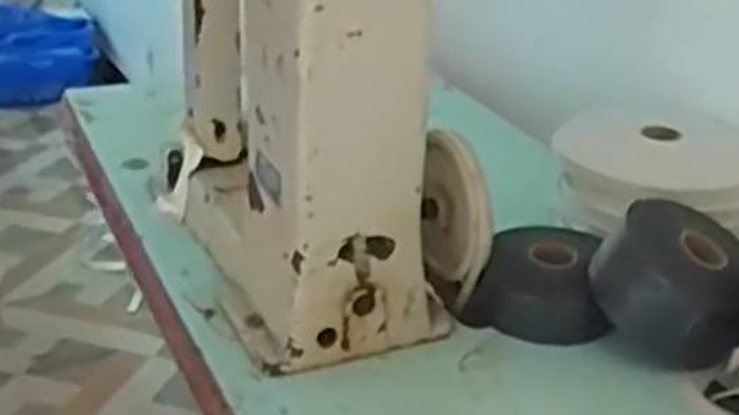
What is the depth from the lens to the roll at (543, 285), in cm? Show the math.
Edges: (461, 319), (606, 319)
Actual span across the line of sight ≈ 12.4 cm
Apparent span = 606 - 461 = 145 px
Focal length ≈ 1000 px
Depth = focal length × actual span / apparent span = 1000 × 12.4 / 145 = 85.5 cm
